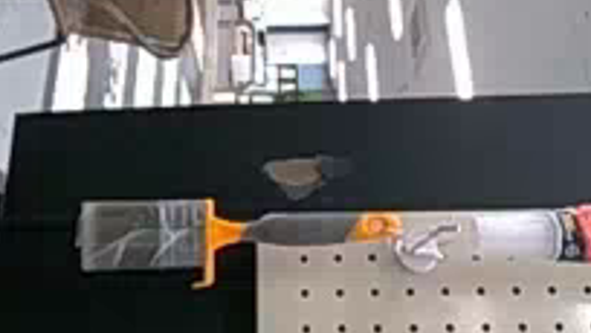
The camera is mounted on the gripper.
The distance from the camera to point [265, 70] is 455.9 cm.
The scene depth at point [412, 279] is 55.8 cm.
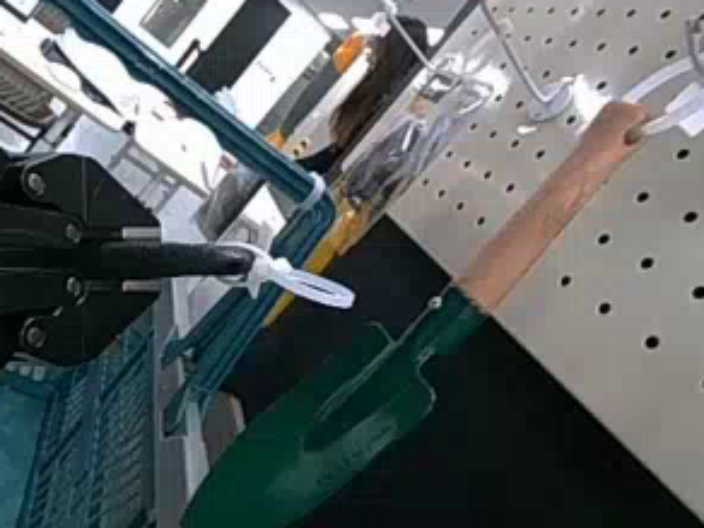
The distance from the camera to point [587, 314] is 25.5 cm.
The scene depth at point [157, 27] is 287.2 cm.
